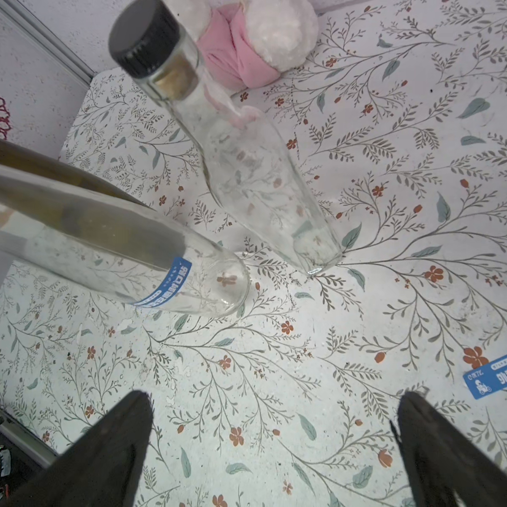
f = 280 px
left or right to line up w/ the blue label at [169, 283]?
left

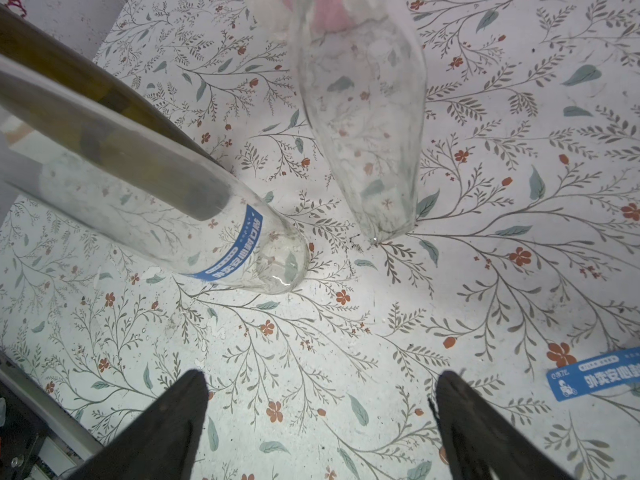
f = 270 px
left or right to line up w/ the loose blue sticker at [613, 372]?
right

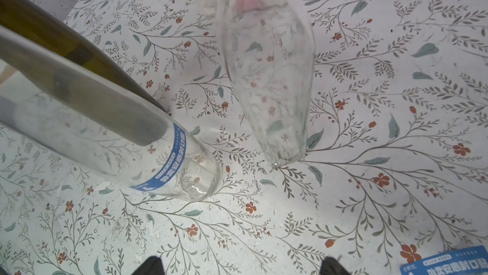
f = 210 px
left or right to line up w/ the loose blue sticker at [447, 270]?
right

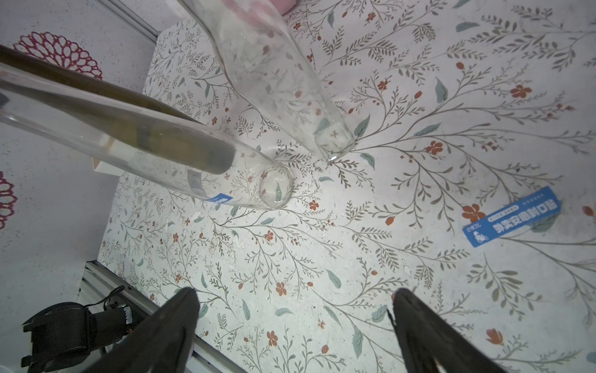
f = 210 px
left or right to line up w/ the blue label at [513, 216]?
right

